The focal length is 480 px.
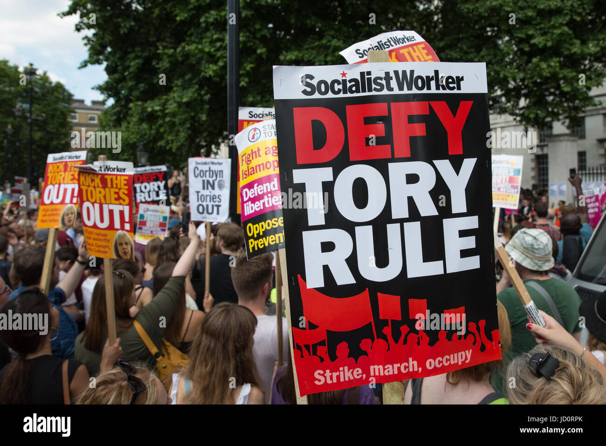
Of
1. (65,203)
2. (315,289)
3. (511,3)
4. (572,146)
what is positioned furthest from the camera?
(572,146)

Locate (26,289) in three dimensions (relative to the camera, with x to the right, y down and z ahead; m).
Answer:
(-1.62, 0.39, 2.80)

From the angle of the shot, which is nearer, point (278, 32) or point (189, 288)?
point (189, 288)

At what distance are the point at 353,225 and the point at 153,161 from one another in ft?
82.0

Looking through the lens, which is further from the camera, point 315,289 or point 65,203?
point 65,203

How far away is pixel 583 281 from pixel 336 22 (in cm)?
1411

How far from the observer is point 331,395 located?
88.4 inches

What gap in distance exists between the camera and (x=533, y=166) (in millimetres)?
30281

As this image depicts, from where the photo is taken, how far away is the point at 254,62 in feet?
47.1

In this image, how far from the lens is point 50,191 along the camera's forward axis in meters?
4.98

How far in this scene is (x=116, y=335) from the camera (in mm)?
3258

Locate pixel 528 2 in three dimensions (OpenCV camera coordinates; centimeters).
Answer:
(711, -693, 1504)

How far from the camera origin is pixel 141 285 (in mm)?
4844

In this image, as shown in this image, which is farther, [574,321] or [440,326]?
[574,321]

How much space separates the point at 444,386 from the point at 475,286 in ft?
1.73

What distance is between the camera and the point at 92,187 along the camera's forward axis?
405cm

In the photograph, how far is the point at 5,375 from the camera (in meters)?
2.51

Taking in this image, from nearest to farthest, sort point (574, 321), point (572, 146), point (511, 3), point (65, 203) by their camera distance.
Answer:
point (574, 321)
point (65, 203)
point (511, 3)
point (572, 146)

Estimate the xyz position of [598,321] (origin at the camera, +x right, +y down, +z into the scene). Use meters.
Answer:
(1.58, 0.52, 2.56)

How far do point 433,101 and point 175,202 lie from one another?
54.0ft

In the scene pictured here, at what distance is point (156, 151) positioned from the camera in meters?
21.3

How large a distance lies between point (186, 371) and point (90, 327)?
1099 millimetres

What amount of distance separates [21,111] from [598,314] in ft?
133
